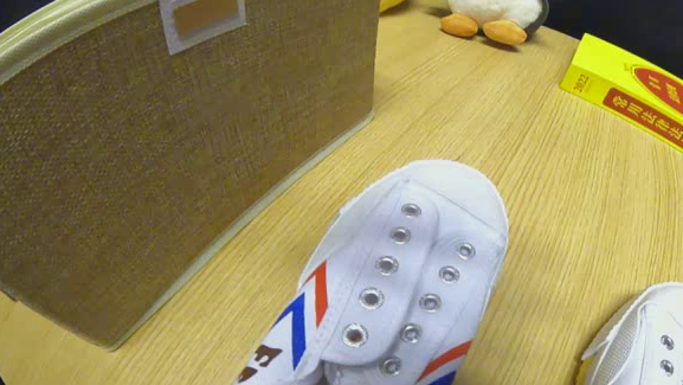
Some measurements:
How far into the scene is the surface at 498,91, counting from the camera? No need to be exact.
35 centimeters.
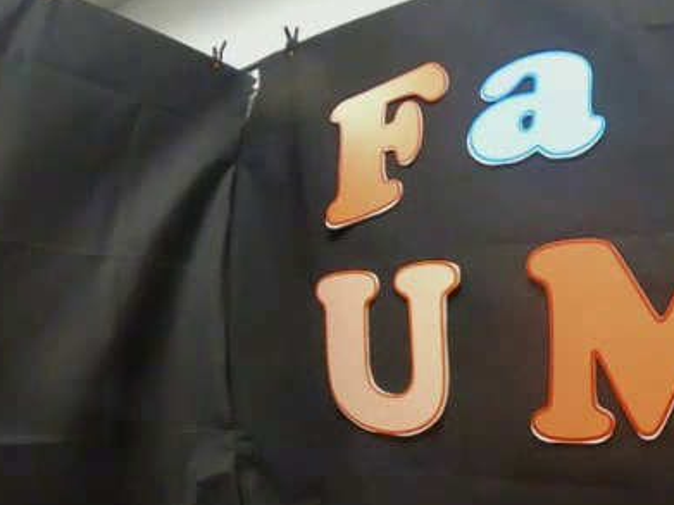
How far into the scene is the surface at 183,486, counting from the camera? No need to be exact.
105 centimeters.
